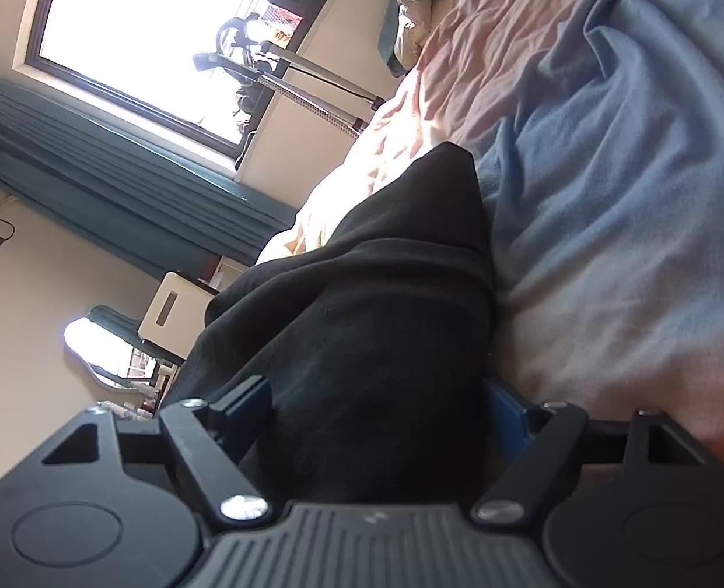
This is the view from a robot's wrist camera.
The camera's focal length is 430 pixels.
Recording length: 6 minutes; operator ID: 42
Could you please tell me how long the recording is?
The recording is 6 minutes long.

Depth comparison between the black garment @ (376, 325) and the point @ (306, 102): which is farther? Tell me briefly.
The point @ (306, 102) is further.

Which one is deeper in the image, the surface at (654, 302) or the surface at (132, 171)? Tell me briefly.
It would be the surface at (132, 171).

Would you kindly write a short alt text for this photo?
A tilted view from a gripper shows dark fabric lying on a rumpled bed in a sunlit room.

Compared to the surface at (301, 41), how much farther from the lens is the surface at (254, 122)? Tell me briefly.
The surface at (254, 122) is farther by 0.26 m.

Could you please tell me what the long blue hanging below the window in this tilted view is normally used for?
Covering a window to block light

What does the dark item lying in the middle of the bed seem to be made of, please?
Soft black fabric

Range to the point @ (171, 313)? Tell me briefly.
I'd estimate 1.41 m.

